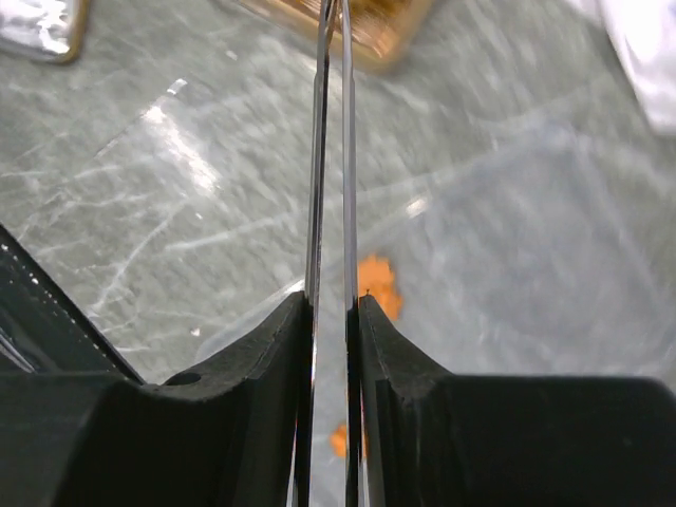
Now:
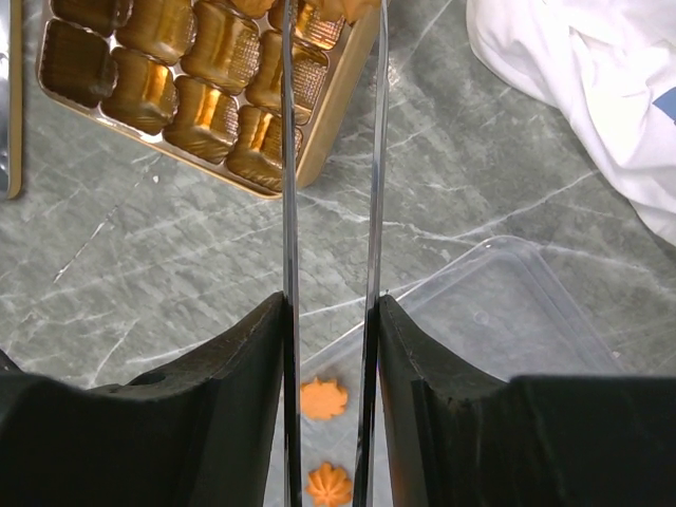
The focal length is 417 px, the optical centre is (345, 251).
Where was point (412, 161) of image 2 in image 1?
[474, 56]
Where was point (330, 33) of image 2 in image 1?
out of view
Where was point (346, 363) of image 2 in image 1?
[397, 243]
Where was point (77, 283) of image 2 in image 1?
[123, 160]
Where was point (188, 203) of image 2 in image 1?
[261, 80]
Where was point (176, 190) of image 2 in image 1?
[251, 67]
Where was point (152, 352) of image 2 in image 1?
[198, 236]
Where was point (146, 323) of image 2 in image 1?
[196, 205]
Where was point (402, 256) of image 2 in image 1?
[458, 140]
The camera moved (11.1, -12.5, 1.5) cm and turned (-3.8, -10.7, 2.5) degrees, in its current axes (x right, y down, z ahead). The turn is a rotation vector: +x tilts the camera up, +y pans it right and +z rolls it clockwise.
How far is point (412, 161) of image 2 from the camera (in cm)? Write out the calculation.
In image 1: (474, 56)
Lens distortion: small
Without the rotation = (474, 56) rotated by (3.8, 10.7, -2.5) degrees = (562, -5)
Disparity in y = -5 - 161 = -166 px
Pixels from centre = -5 - 251 = -256 px
Depth = (focal length * move down - pixels from centre * move ahead) / disparity = (417 * (-12.5) - (-256) * 1.5) / (-166) = (-5212.5 - (-384)) / (-166) = -4828.5 / (-166) = 29.1 cm
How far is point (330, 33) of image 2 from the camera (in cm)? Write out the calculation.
In image 1: out of view, so can't triangulate
Estimated depth ~ 23.1 cm
